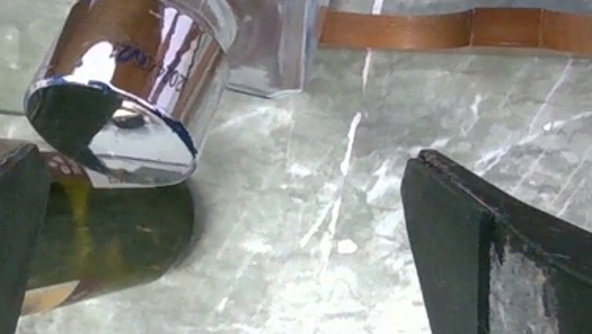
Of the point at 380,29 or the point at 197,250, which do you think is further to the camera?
the point at 197,250

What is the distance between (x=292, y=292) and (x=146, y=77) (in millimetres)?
243

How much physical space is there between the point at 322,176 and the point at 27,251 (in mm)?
209

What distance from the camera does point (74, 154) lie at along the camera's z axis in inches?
5.15

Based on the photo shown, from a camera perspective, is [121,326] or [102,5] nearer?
[102,5]

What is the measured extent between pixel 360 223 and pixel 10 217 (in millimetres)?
218

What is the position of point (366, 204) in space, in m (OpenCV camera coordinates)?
(0.032, 0.017, 0.329)

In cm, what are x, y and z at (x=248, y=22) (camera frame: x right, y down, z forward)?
(-1.0, -3.0, 13.8)

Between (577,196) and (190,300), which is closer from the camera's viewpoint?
(577,196)

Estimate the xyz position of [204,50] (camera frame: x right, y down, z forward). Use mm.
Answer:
(-17, -22, 124)

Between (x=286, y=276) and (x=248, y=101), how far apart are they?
90mm

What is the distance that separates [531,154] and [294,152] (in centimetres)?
11.1

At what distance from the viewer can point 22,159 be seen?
13.6 cm

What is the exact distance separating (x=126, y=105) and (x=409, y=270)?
9.03 inches

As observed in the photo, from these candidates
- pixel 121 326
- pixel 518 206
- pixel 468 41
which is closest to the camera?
pixel 518 206

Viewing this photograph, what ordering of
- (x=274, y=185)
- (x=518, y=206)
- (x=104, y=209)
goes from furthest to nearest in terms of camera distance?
(x=274, y=185) → (x=104, y=209) → (x=518, y=206)

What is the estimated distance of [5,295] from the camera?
129 millimetres

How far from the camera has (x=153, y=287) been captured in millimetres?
378

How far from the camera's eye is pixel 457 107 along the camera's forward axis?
311 mm

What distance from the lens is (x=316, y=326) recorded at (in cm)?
33.9

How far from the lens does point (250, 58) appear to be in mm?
148

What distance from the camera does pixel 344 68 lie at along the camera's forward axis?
0.33 metres

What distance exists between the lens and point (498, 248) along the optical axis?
9.8 centimetres
